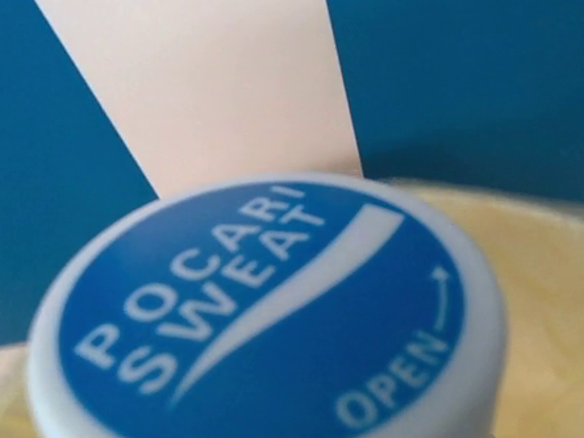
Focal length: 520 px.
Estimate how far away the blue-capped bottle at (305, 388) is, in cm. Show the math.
True span ~ 5.0 cm
Edge pixels: (29, 388), (496, 388)
Apparent span = 496 - 29 = 467 px
Distance = focal length * true span / apparent span = 520 * 5.0 / 467 = 5.6 cm
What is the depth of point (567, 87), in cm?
26.6
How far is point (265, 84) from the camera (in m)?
0.259
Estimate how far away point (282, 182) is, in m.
0.079
